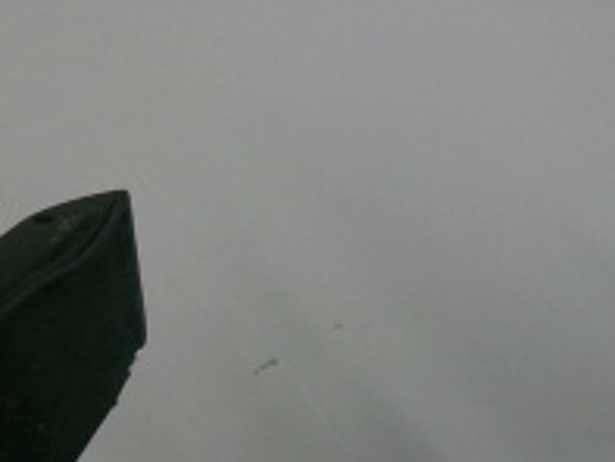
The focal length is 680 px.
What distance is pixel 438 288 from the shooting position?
0.174 m

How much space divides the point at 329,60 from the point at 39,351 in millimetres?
169

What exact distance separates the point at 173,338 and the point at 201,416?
2.1cm

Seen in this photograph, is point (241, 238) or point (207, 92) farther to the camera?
point (207, 92)

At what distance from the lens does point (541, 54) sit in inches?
8.58

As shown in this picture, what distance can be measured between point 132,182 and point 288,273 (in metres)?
0.054

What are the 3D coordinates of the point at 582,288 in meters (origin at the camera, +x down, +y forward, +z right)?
(0.015, 0.170, 0.071)

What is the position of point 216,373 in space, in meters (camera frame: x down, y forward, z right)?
(0.033, 0.167, -0.020)

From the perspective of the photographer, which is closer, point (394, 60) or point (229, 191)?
point (229, 191)

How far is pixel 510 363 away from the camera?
0.529 ft

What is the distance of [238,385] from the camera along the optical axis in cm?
16.5

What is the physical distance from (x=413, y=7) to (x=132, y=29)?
0.097 metres

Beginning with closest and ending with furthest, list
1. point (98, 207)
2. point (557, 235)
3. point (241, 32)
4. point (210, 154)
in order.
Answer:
point (98, 207) < point (557, 235) < point (210, 154) < point (241, 32)

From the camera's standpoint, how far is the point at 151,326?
0.573 feet

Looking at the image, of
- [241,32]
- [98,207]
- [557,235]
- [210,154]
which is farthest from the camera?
[241,32]

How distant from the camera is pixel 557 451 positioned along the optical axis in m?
0.150

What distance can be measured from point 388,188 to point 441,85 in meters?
0.045

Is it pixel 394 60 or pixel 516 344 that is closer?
pixel 516 344

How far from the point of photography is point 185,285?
180mm

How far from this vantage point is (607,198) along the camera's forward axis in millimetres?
184

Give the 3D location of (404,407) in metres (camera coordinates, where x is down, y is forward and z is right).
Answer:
(0.040, 0.158, 0.023)

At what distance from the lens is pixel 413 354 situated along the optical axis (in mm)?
165

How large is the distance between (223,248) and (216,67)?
6.9cm
